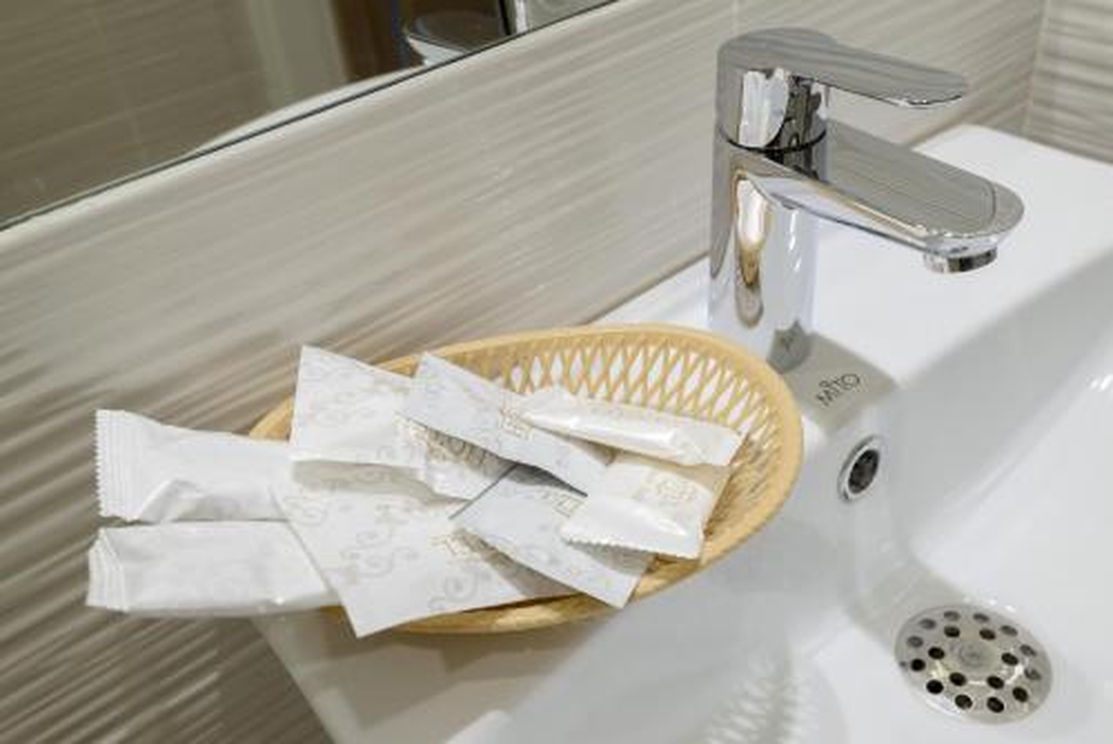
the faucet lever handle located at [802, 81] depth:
64.1 centimeters
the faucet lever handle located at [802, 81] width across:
4.5 centimeters
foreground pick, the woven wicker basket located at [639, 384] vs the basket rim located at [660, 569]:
The basket rim
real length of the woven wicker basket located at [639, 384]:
23.0 centimeters
